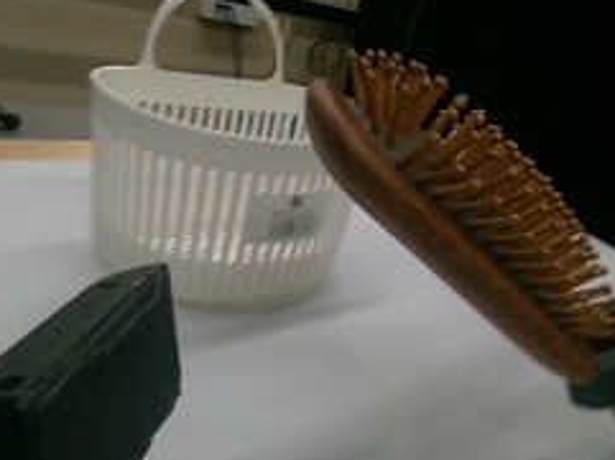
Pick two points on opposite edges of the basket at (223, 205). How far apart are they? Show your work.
True size ≈ 16.2 cm
Edge pixels: (148, 36), (256, 306)
Size in the image = √((256 − 148)² + (306 − 36)²) = 291 px
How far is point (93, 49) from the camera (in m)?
1.332
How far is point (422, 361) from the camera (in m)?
0.311
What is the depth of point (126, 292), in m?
0.080
